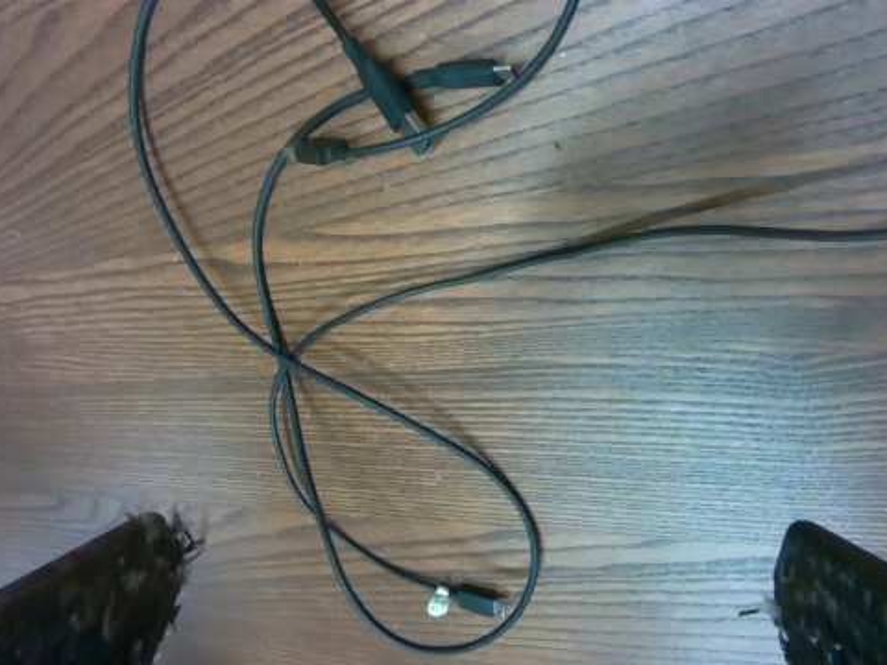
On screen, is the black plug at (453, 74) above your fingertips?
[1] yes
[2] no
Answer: 1
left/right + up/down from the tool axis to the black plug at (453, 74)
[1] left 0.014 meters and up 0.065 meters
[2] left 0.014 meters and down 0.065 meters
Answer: 1
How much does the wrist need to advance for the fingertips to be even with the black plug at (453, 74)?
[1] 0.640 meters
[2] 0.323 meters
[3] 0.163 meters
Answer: 3
